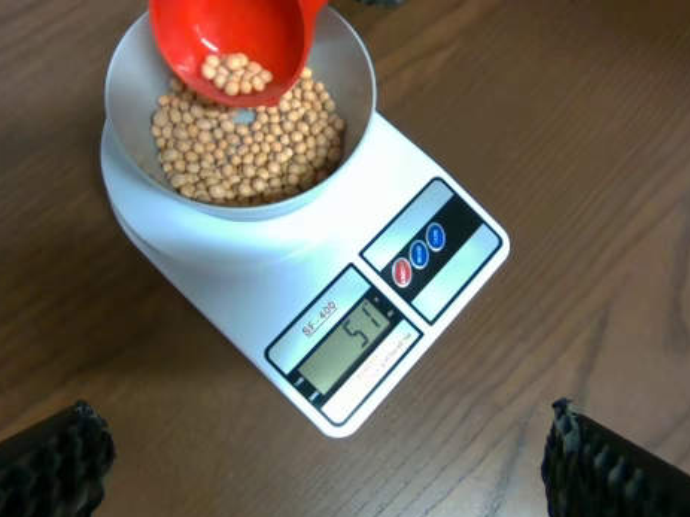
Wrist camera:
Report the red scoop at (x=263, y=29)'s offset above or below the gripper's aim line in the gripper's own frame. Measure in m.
Up: 0.074m
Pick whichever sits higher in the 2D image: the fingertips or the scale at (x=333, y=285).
The scale at (x=333, y=285)
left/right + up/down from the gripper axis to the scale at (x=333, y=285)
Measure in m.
Right: 0.001m, down: 0.049m
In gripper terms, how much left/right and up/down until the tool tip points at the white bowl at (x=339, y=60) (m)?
Right: 0.004m, up: 0.060m
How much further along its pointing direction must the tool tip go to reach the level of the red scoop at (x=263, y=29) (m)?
0.153m
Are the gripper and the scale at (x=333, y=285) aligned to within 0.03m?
No
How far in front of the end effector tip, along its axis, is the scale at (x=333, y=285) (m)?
0.157m
